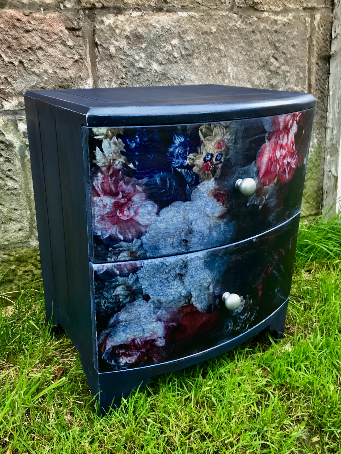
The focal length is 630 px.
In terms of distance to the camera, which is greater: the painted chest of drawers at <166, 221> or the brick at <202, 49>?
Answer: brick
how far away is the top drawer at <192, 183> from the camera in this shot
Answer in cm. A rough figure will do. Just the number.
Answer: 110
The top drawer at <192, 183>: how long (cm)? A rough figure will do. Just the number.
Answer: 38
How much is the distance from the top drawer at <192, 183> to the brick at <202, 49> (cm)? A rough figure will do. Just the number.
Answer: 62
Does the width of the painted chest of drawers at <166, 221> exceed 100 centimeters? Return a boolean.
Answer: False
